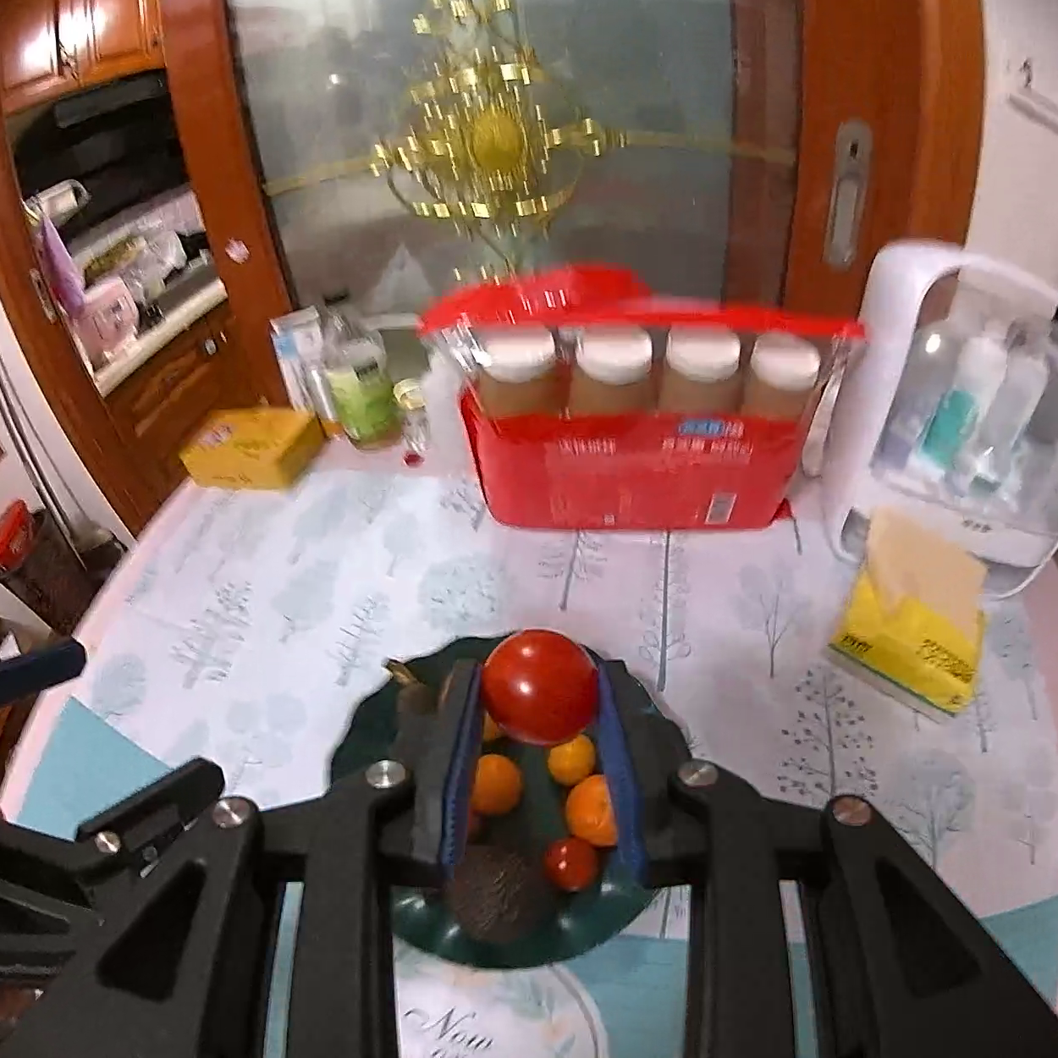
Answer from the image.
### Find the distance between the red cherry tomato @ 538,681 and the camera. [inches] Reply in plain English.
The red cherry tomato @ 538,681 sits 4 in from the camera.

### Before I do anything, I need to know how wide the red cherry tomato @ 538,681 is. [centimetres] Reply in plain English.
Side to side, the width of the red cherry tomato @ 538,681 is about 3 cm.

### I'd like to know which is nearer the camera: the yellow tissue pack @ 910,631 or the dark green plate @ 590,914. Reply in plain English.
Of the yellow tissue pack @ 910,631 and the dark green plate @ 590,914, the one in front from the camera's view is the dark green plate.

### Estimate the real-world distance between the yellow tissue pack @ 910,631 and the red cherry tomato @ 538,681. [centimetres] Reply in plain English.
The estimated distance from the red cherry tomato @ 538,681 to the yellow tissue pack @ 910,631 is 35 cm.

